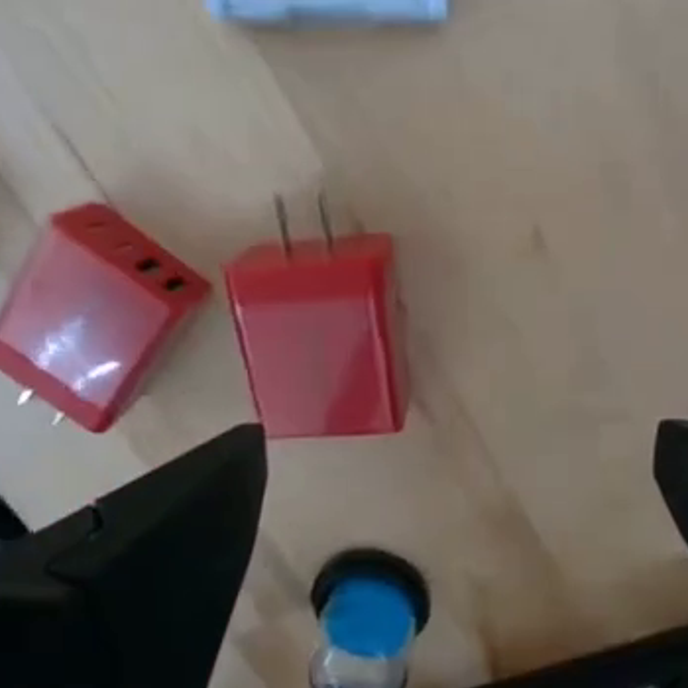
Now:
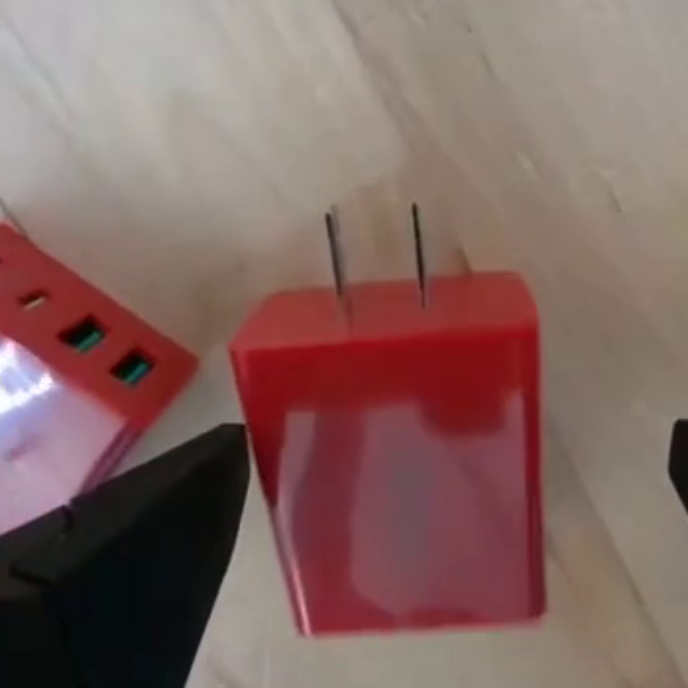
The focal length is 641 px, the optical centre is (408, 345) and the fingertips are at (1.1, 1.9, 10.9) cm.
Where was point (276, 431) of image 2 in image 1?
[248, 317]
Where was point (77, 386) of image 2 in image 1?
[146, 292]
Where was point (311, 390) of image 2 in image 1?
[264, 292]
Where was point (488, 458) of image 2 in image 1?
[360, 333]
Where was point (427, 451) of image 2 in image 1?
[328, 329]
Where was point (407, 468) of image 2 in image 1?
[319, 339]
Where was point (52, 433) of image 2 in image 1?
[135, 318]
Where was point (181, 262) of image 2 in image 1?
[199, 225]
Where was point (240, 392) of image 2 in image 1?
[230, 296]
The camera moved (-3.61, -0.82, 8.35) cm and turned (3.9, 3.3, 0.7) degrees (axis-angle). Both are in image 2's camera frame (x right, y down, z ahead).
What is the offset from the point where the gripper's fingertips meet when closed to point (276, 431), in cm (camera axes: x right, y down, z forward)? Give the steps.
Same point in image 1: (248, 317)
Lens distortion: small
Without the rotation = (248, 317) rotated by (-3.9, -3.3, -0.7) degrees = (208, 363)
Parallax in x = 208 − 276 = -68 px
Pixels from centre = 208 − 408 = -200 px
Depth = (focal length × move right − pixels from centre × move ahead) ÷ parallax = (641 × (-3.61) − (-200) × 8.35) ÷ (-68) = (-2314.01 − (-1670)) ÷ (-68) = -644.01 ÷ (-68) = 9.5 cm
Right of the camera = (x − centre x) × depth ÷ focal length = (276 − 408) × 9.5 ÷ 641 = -2.0 cm
Down from the camera = (y − centre y) × depth ÷ focal length = (431 − 345) × 9.5 ÷ 641 = 1.3 cm
Offset = (right, down, depth) − fingertips = (-2.0, 1.3, 9.5) − (1.1, 1.9, 10.9) = (-3.1, -0.6, -1.4) cm
Between the fingers? maybe
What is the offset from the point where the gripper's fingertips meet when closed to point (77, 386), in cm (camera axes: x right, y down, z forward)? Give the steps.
Same point in image 1: (146, 292)
Lens distortion: small
Without the rotation = (146, 292) rotated by (-3.9, -3.3, -0.7) degrees = (102, 338)
Parallax in y = 338 − 386 = -48 px
Pixels from centre = 338 − 345 = -7 px
Depth = (focal length × move down − pixels from centre × move ahead) ÷ parallax = (641 × (-0.82) − (-7) × 8.35) ÷ (-48) = (-525.62 − (-58.45)) ÷ (-48) = -467.17 ÷ (-48) = 9.7 cm
Right of the camera = (x − centre x) × depth ÷ focal length = (77 − 408) × 9.7 ÷ 641 = -5.0 cm
Down from the camera = (y − centre y) × depth ÷ focal length = (386 − 345) × 9.7 ÷ 641 = 0.6 cm
Offset = (right, down, depth) − fingertips = (-5.0, 0.6, 9.7) − (1.1, 1.9, 10.9) = (-6.1, -1.3, -1.2) cm
Between the fingers? no
